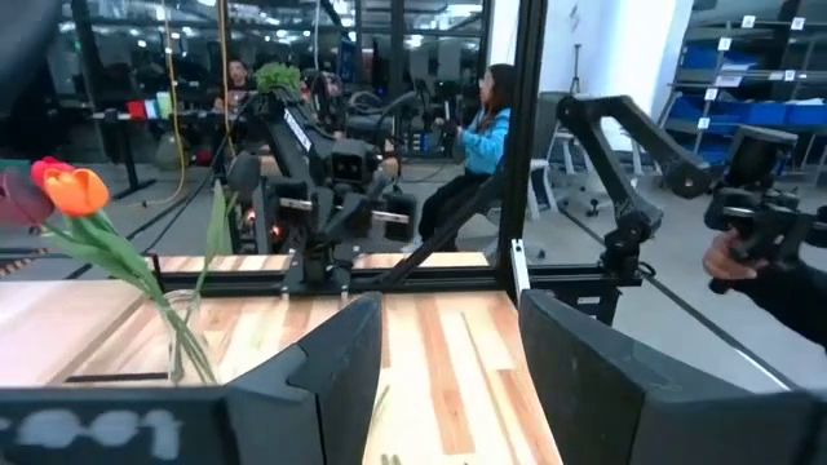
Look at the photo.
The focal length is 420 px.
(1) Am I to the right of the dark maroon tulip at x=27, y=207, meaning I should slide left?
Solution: yes
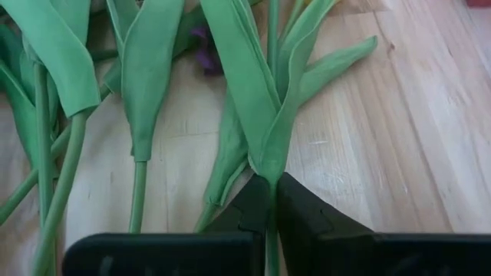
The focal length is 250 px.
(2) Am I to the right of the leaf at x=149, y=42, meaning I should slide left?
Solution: yes
